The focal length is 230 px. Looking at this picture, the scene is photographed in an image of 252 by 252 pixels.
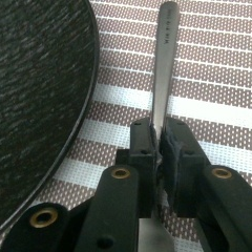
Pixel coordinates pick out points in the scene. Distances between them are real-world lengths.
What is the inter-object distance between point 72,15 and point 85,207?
102 mm

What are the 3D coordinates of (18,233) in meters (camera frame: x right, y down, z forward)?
(-0.024, 0.024, 0.052)

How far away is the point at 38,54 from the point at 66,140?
59mm

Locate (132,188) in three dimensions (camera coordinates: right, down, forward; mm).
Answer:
(2, 17, 62)

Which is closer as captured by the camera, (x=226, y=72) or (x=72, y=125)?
(x=72, y=125)

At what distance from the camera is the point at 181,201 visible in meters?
0.076

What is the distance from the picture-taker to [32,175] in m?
0.093

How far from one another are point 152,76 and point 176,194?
7.3 centimetres

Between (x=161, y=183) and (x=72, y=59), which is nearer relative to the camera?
(x=161, y=183)

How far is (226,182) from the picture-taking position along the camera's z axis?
6.3 cm

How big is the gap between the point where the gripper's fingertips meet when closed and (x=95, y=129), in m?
0.030

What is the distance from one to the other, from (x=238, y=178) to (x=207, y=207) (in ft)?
0.041

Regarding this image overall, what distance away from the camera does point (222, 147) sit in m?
0.109

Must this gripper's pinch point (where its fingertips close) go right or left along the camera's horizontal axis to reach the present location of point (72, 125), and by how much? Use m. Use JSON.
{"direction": "left", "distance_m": 0.035}

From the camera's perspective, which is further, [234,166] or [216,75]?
[216,75]

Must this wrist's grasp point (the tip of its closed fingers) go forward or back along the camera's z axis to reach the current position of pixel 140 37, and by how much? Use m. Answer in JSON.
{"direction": "forward", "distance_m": 0.030}

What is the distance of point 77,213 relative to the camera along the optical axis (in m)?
0.063

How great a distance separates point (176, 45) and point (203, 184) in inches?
3.71

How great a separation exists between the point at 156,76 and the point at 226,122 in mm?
43

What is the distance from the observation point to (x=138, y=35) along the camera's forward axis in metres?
0.143

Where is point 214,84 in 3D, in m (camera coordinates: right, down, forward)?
(0.049, -0.023, 0.123)

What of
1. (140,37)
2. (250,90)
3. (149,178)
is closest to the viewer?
(149,178)

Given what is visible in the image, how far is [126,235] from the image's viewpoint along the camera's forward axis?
48 millimetres

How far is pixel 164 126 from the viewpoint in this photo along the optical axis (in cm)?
9.5

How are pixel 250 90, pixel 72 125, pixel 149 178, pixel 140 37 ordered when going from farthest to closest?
1. pixel 140 37
2. pixel 250 90
3. pixel 72 125
4. pixel 149 178

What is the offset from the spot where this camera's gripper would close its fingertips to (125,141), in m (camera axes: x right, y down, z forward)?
(-0.013, 0.001, 0.004)

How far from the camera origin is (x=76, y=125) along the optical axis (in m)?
0.097
